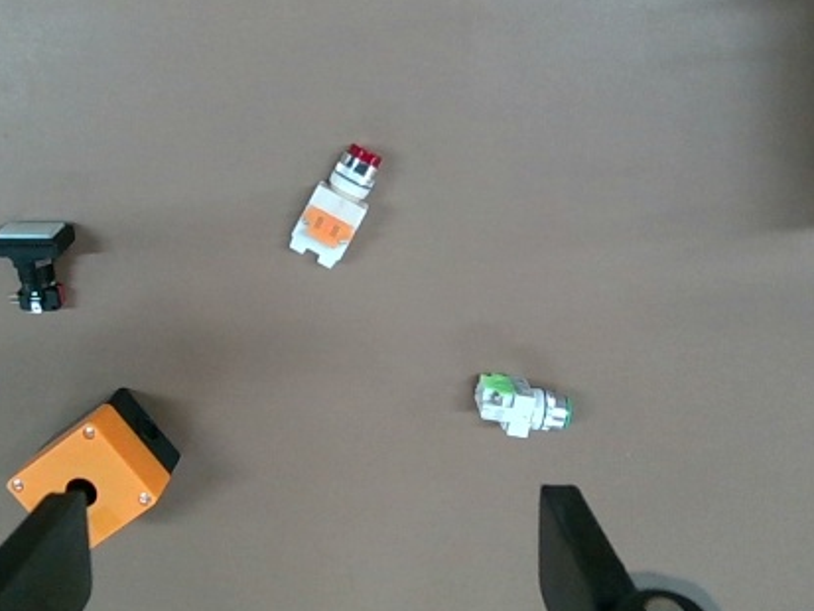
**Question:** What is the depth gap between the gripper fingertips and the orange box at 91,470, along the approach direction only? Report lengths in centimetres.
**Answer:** 32.8

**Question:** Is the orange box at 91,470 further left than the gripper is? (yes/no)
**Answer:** Yes.

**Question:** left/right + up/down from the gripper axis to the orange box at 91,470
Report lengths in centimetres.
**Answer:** 17.3 left / 13.4 down

